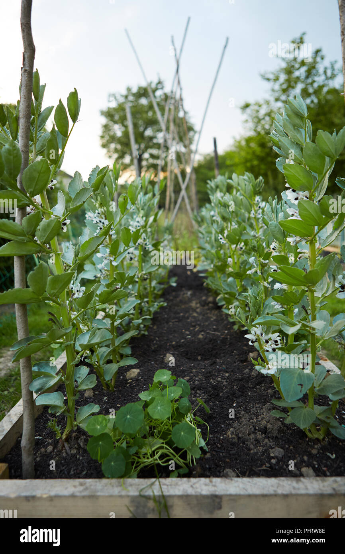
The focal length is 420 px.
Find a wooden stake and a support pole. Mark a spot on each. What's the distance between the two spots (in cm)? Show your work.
Wooden stake: pixel (163, 128), depth ≈ 405.5 cm
Support pole: pixel (200, 132), depth ≈ 416.5 cm
Gap across the image ≈ 37.1 cm
Depth gap = 416.5 − 405.5 = 11.0 cm
Distance = √(gap across the image² + depth gap²) = √(37.1² + 11.0²) = 38.7 cm
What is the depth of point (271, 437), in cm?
149.7
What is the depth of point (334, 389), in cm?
136.6
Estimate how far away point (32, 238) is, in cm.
132.3
